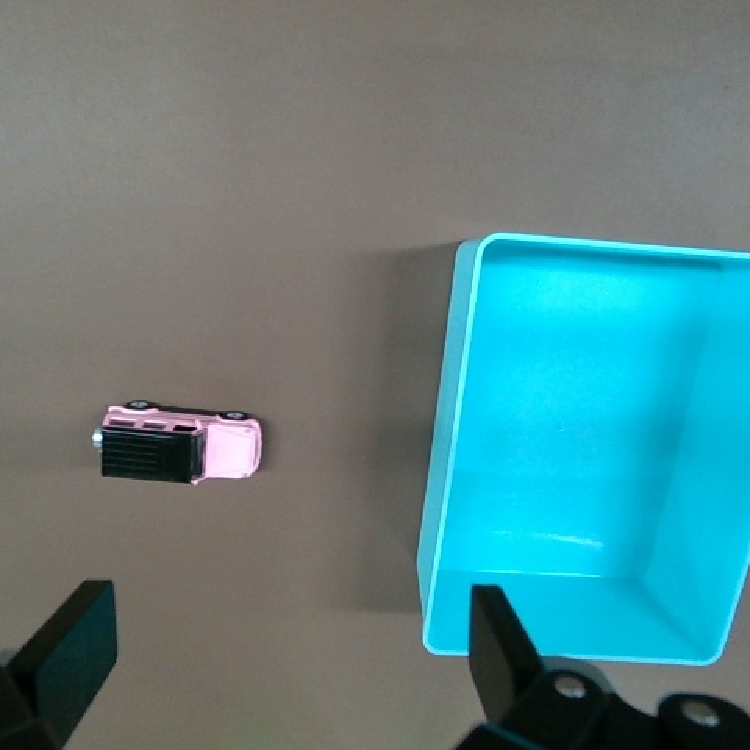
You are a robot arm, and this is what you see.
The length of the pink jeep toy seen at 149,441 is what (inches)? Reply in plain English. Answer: That's around 5.1 inches.
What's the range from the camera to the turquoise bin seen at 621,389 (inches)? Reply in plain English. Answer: 20.4 inches, roughly.
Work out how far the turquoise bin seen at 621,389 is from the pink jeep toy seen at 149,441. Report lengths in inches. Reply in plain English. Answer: 15.5 inches or so.
